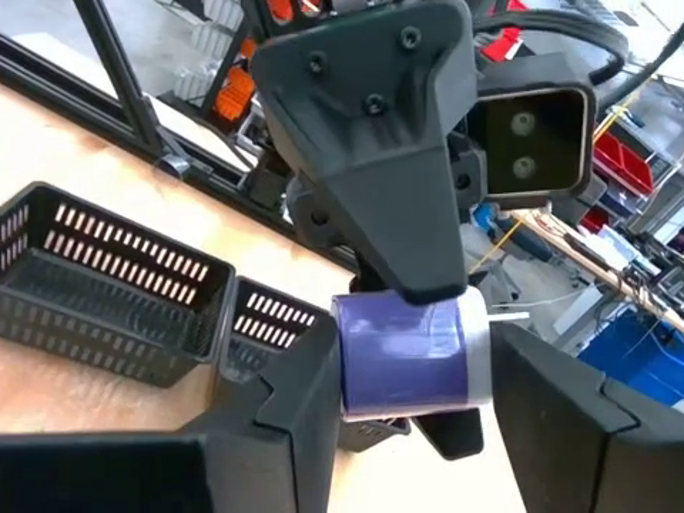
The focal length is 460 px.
Operator: Planning a pinch grasp on the plug: how wide is it? No need to be exact.
Robot: 3 centimetres
Operator: camera to the basket distance pls
No need to be exact.
Robot: 33 centimetres
Operator: What's the camera's distance to the plug? No need to be exact.
Robot: 8 centimetres
